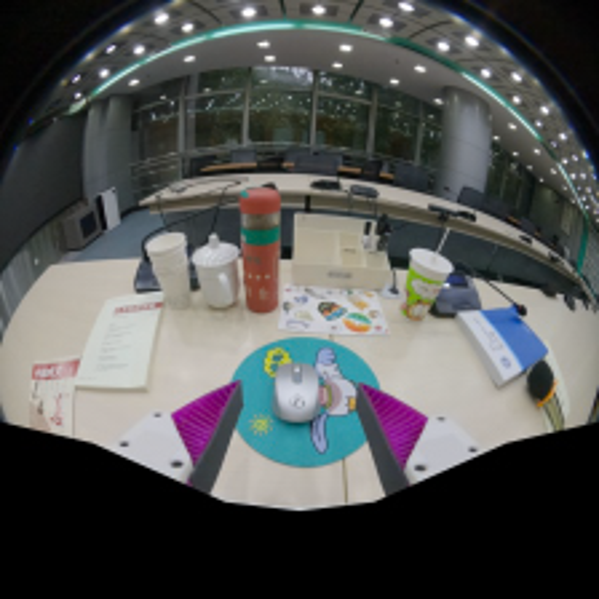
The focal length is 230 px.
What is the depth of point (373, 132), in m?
3.987
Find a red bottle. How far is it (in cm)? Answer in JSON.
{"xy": [260, 207], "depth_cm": 33.2}
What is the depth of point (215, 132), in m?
3.655
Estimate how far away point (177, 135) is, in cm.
341.7
